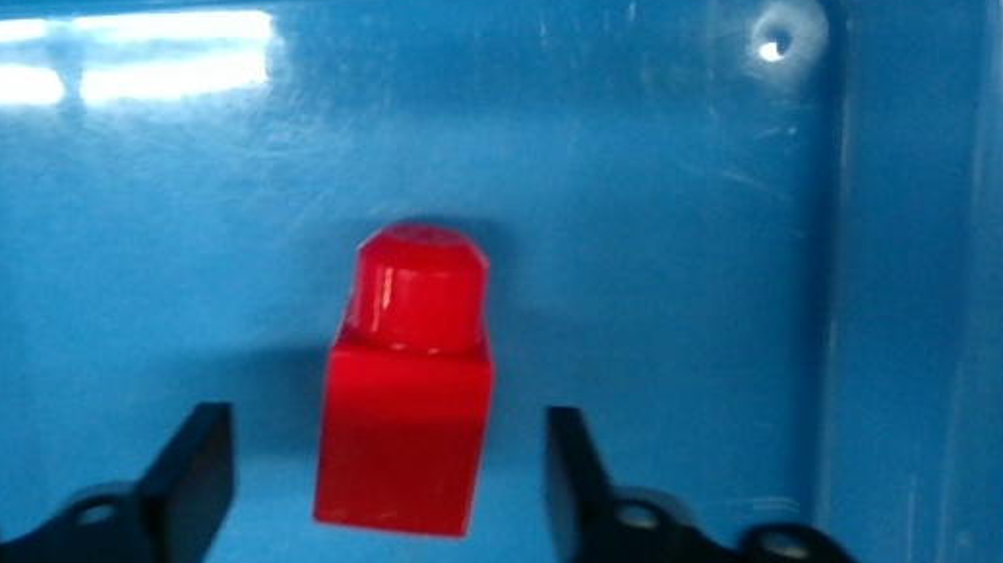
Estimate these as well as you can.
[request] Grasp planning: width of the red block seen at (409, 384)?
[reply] 3.1 centimeters
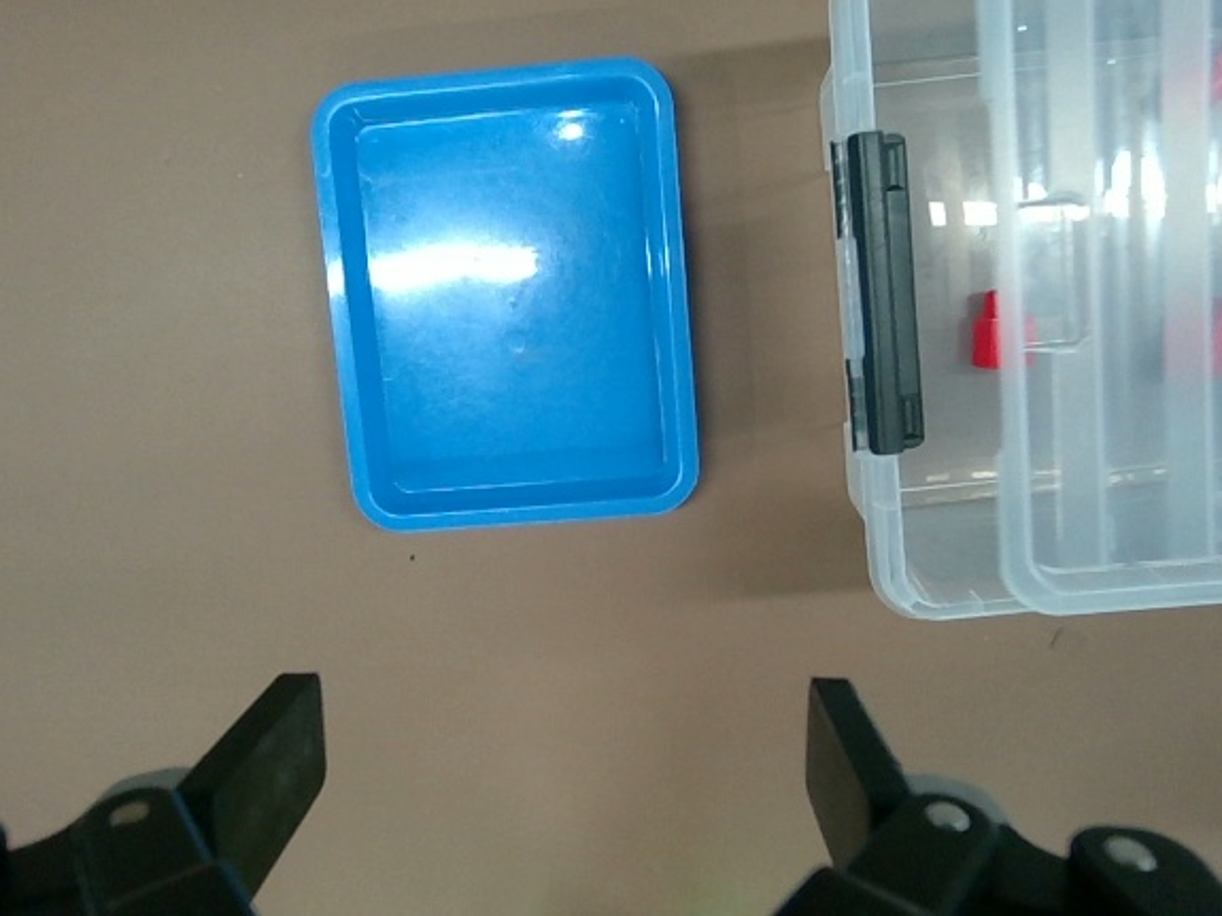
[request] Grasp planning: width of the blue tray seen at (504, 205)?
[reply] 26.3 centimeters
